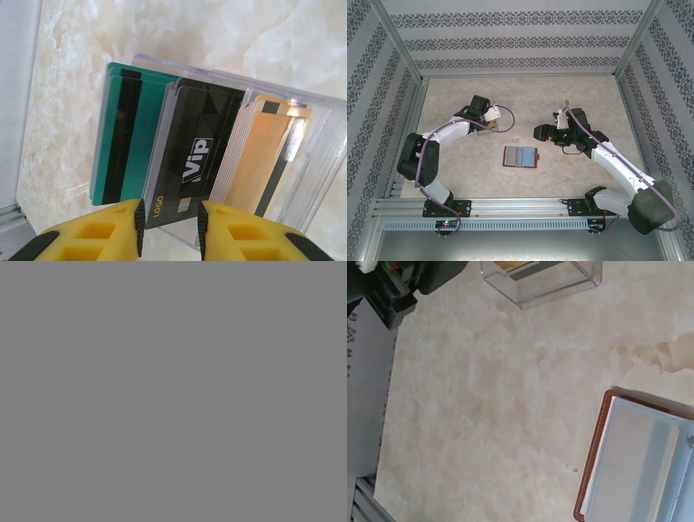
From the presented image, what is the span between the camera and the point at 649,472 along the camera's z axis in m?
0.26

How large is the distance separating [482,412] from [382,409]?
1.258 feet

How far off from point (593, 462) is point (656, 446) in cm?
6.3

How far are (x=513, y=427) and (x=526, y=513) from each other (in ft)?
0.27

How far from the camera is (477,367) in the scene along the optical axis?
1.540ft

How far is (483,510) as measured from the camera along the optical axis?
0.43 m

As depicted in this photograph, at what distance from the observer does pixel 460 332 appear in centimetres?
50.9

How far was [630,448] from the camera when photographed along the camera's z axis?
273mm

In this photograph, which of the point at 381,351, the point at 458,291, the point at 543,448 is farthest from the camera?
the point at 381,351

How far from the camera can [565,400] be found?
349 millimetres

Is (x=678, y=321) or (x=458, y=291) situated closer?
(x=678, y=321)

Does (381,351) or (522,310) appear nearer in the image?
(522,310)

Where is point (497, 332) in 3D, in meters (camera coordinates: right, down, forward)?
(-0.022, -0.060, 0.444)

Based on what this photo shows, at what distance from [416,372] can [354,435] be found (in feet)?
0.77

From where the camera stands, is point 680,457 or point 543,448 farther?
point 543,448

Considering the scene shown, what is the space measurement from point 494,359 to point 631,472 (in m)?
0.22

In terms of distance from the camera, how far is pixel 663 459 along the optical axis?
25.1 cm

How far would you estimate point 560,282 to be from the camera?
1.200 ft

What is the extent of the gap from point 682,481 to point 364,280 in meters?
0.23

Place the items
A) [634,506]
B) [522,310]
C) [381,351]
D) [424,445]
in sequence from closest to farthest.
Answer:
[634,506] → [522,310] → [424,445] → [381,351]

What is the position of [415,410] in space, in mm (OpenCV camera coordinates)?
(-140, 27, 592)

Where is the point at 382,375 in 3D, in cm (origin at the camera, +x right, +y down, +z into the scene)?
(-23.7, -2.7, 76.9)

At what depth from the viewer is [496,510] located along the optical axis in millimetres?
414
